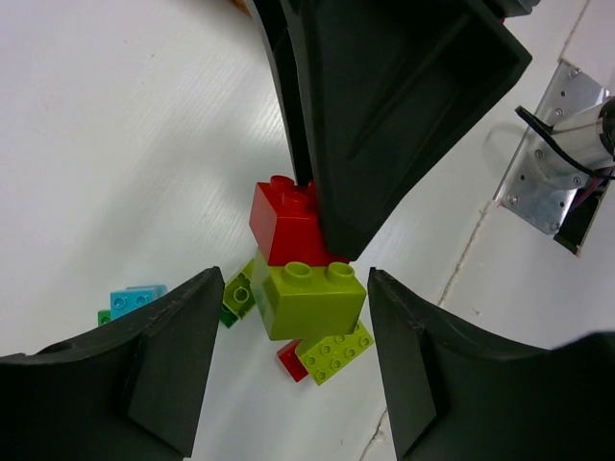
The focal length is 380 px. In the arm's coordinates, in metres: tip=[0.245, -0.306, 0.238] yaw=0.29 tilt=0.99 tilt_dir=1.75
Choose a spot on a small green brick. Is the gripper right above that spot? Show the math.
Small green brick: pixel (304, 302)
Spot straight below the gripper: (294, 277)
Gap right in the image ≈ 0.000 m
Gap up in the image ≈ -0.007 m
Image right, in the arm's axes = (cos(yaw), sin(yaw)) = (cos(0.29), sin(0.29)) = (0.958, 0.286)
Image up, in the arm's axes = (-sin(yaw), cos(yaw)) = (-0.286, 0.958)
Move = gap right × image right + gap up × image up = 0.000 × (0.958, 0.286) + (-0.007) × (-0.286, 0.958) = (0.002, -0.007) m
Target = tip + move = (0.245, -0.306) + (0.002, -0.007) = (0.247, -0.313) m
Length of the move = √(0.002² + (-0.007)²) = 0.007 m
Lined up (within 0.02 m)? 0.007 < 0.02, so yes
